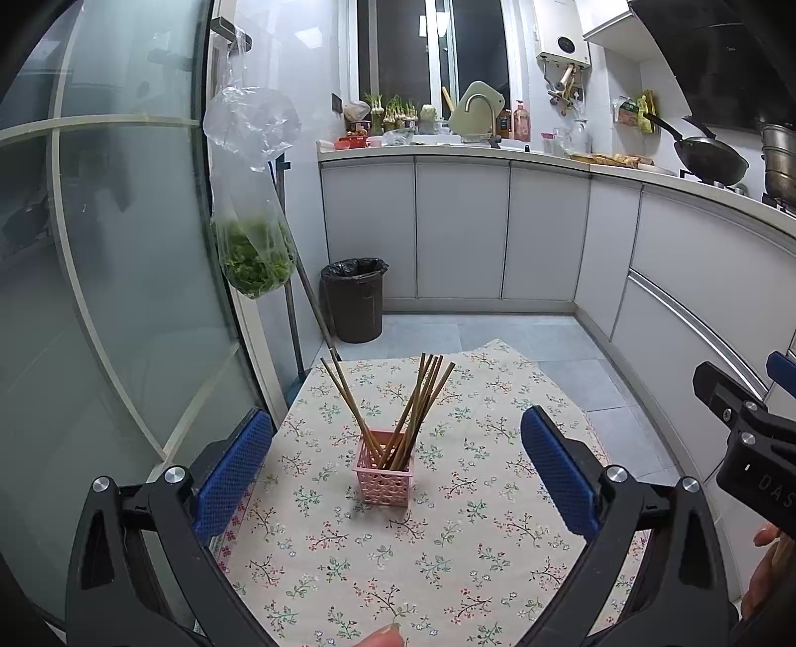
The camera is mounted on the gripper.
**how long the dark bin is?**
around 36.9 cm

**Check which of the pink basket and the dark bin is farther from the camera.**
My answer is the dark bin.

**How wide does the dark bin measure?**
It's about 22.0 cm across.

